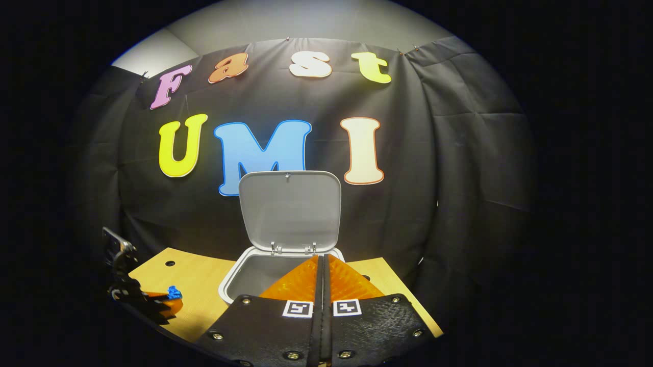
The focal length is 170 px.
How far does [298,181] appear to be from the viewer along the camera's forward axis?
29.0cm

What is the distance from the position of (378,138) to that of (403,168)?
189mm

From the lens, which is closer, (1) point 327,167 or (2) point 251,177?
(2) point 251,177

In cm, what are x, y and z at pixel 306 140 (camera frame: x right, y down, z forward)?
(-6.5, -19.4, 57.0)

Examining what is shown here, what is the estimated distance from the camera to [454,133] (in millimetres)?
530

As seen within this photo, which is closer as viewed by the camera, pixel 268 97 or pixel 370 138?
pixel 268 97

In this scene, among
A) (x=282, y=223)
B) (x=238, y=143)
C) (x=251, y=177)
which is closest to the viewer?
(x=251, y=177)

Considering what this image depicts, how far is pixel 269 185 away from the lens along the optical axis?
289 millimetres

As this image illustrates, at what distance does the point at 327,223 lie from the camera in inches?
12.81

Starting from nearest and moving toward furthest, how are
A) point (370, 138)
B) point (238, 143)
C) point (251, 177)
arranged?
point (251, 177), point (238, 143), point (370, 138)

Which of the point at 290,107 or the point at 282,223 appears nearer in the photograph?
the point at 282,223

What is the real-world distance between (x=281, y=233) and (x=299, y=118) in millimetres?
458

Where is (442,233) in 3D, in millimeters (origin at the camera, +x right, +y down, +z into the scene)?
(565, 250, 605)

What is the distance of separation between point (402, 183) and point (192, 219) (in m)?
0.929

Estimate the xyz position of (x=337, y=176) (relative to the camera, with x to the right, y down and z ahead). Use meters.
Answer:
(0.052, -0.048, 0.613)

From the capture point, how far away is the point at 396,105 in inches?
24.38

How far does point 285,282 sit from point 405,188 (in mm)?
692

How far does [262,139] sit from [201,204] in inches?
14.82

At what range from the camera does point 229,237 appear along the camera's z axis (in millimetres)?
549

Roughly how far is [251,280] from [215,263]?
377 millimetres

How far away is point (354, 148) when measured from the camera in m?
0.610

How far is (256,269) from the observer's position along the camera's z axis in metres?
0.323

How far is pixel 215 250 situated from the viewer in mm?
541
